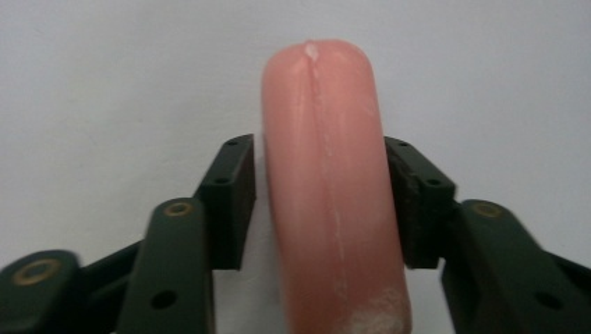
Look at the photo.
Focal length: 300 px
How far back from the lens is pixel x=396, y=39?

0.136 metres

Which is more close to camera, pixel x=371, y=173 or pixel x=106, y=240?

pixel x=371, y=173

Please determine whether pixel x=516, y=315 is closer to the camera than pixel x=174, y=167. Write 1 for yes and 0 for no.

1

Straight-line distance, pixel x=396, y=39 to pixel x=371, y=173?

0.097 metres

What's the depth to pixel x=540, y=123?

0.136 metres

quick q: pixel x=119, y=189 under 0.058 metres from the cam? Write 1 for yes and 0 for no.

0

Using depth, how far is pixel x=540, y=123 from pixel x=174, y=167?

0.161 metres

